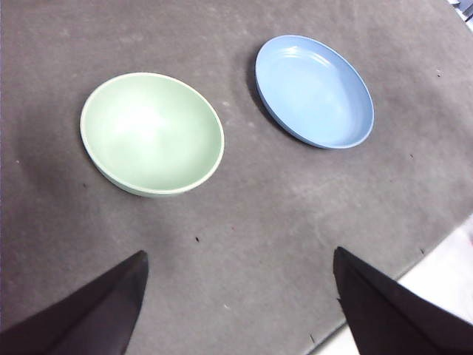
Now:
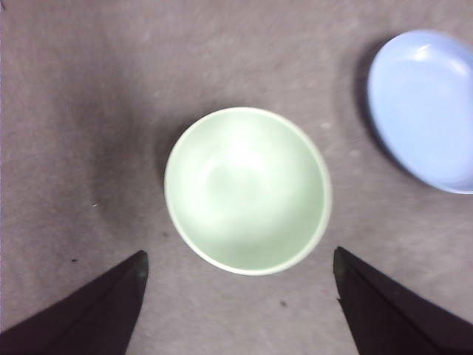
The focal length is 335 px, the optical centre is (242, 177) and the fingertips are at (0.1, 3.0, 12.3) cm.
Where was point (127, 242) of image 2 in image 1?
[50, 193]
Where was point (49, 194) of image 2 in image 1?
out of view
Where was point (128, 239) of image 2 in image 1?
[51, 190]
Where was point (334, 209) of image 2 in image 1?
[236, 165]
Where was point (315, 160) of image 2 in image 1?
[213, 114]
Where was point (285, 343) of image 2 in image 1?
[202, 271]
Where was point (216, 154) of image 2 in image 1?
[127, 113]
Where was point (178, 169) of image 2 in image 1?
[92, 122]
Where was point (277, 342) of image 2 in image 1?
[193, 270]
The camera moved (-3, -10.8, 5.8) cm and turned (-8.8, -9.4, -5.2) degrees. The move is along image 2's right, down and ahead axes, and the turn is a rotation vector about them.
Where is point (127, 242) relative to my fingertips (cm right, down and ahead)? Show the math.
Match in image 1: (50, 193)
Lens distortion: small
With the camera's turn undone = (50, 193) rotated by (8.8, 9.4, 5.2) degrees = (118, 128)
Shift in y = 128 - 242 = -114 px
Pixels from centre = 128 - 177 = -49 px
Depth = (focal length * move down - pixels from centre * move ahead) / shift = (335 * (-10.8) - (-49) * 5.8) / (-114) = (-3618 - (-284.2)) / (-114) = -3333.8 / (-114) = 29.2 cm
Right of the camera = (x - centre x) * depth / focal length = (127 - 242) * 29.2 / 335 = -10.0 cm
Down from the camera = (y - centre y) * depth / focal length = (242 - 177) * 29.2 / 335 = 5.7 cm
Offset = (right, down, depth) - fingertips = (-10.0, 5.7, 29.2) - (0.1, 3.0, 12.3) = (-10.1, 2.7, 16.9) cm
If I closed now, would that point be between the fingertips? no
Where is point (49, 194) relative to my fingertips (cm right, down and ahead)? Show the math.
Match in image 1: out of view, so can't triangulate
Depth by eye ≈ 28.2 cm
Right of the camera = (x - centre x) * depth / focal length = (49 - 242) * 28.2 / 335 = -16.2 cm
Down from the camera = (y - centre y) * depth / focal length = (194 - 177) * 28.2 / 335 = 1.4 cm
Offset = (right, down, depth) - fingertips = (-16.2, 1.4, 28.2) - (0.1, 3.0, 12.3) = (-16.3, -1.6, 15.9) cm
If I closed now, would that point be between the fingertips? no
